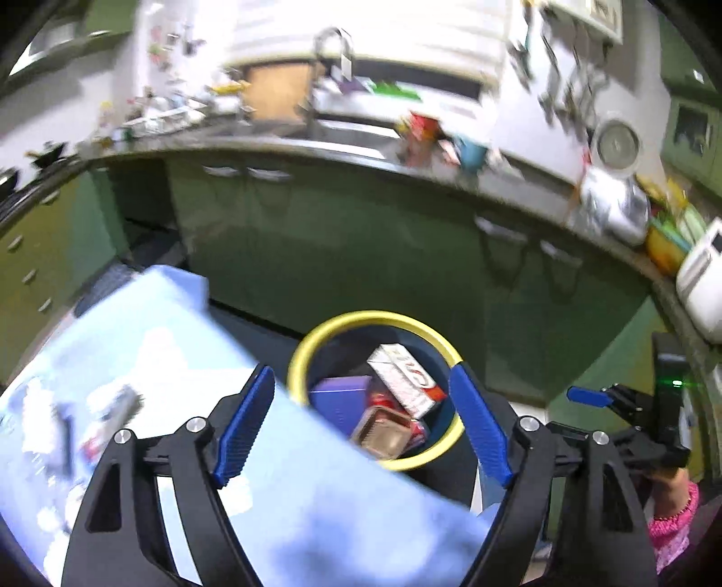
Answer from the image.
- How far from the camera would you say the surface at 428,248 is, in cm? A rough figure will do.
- 70 cm.
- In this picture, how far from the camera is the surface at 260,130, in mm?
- 830 mm.
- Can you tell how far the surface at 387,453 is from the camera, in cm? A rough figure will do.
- 31 cm.
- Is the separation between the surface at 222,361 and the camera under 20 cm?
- No.
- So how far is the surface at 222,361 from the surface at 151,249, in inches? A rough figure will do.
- 51 in.
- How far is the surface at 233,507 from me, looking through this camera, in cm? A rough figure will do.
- 17 cm.
